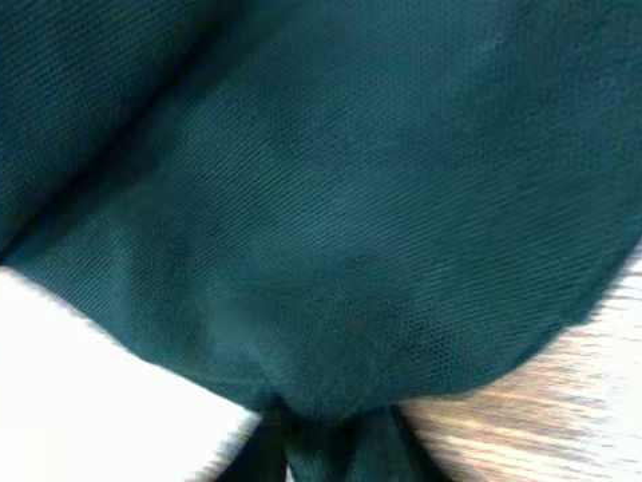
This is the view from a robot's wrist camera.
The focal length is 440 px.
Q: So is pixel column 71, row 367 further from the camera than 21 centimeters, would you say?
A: No.
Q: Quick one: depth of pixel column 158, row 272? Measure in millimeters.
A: Seen from the camera, pixel column 158, row 272 lies at a depth of 98 millimeters.
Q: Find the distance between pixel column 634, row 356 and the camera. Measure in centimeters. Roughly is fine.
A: The depth of pixel column 634, row 356 is 8 centimeters.
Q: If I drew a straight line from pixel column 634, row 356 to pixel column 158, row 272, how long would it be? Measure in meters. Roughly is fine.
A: The 3D distance between pixel column 634, row 356 and pixel column 158, row 272 comes to 0.10 meters.
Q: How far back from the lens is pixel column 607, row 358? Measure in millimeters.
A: The camera is separated from pixel column 607, row 358 by 80 millimeters.
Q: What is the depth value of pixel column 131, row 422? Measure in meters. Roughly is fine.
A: From the lens, pixel column 131, row 422 is about 0.13 meters away.
